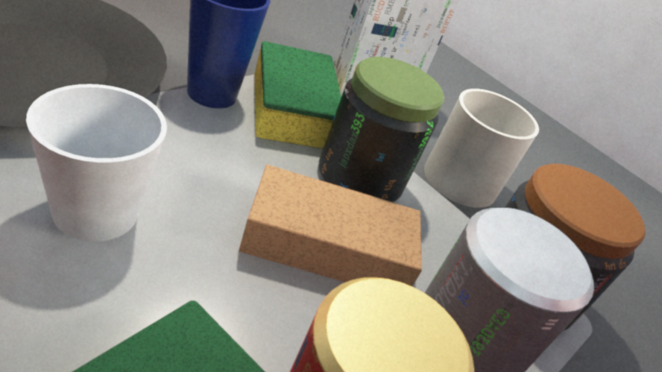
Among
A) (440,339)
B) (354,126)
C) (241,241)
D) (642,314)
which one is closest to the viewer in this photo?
(440,339)

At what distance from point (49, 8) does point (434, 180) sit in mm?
397

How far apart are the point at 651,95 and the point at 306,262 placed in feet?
1.644

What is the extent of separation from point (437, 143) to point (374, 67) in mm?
117

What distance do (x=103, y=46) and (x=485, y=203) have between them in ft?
1.253

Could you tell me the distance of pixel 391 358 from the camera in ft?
0.688

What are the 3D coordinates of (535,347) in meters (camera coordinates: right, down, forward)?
(0.109, 0.086, 0.301)

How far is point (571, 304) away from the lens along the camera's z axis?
0.929 ft

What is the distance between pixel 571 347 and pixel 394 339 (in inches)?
10.14

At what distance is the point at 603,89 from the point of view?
0.696 metres

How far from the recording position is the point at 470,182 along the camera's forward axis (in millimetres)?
497

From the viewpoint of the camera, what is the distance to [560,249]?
0.313 m

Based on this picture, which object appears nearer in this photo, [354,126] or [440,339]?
[440,339]

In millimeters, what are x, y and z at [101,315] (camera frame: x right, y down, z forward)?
(-132, 75, 325)

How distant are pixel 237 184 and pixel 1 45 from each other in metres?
0.243

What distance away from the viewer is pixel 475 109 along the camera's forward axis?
1.738ft

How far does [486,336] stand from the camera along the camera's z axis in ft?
0.982

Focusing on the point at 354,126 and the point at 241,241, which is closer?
the point at 241,241

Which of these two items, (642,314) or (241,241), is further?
(642,314)

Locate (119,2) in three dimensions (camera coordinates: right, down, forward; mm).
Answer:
(-229, -199, 611)

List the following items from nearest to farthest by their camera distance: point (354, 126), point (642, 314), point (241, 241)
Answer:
1. point (241, 241)
2. point (354, 126)
3. point (642, 314)

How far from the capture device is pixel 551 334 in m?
0.296

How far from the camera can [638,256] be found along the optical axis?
53.2cm
